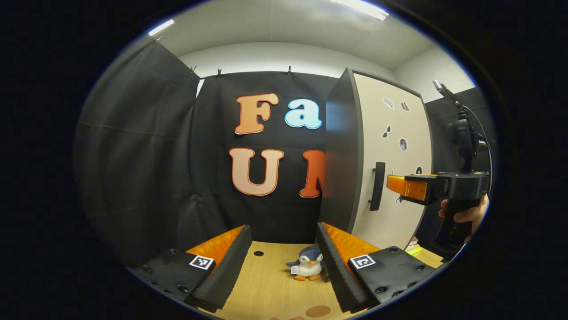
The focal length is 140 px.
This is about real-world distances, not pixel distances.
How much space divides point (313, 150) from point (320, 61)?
38.28 inches

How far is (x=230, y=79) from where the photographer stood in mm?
881

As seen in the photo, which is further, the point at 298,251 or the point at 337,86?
the point at 298,251

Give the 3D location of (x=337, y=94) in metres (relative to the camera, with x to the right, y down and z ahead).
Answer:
(0.223, -0.312, 0.491)

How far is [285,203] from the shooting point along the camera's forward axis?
82.1cm

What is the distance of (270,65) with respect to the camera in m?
0.896

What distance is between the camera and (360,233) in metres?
0.334

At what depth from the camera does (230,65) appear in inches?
35.45

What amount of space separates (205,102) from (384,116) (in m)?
1.069

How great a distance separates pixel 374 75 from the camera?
0.345 m

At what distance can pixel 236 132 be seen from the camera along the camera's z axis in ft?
2.774

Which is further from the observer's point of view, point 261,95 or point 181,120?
point 261,95

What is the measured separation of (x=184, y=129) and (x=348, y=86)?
94.0 centimetres

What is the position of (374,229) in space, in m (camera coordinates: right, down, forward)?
(0.286, 0.238, 0.331)

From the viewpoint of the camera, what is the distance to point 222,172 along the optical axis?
2.791 feet

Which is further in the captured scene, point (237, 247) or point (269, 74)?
point (269, 74)

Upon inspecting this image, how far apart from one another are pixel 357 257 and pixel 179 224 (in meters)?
0.953

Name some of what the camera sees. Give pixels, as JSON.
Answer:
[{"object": "desk", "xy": [266, 288]}]
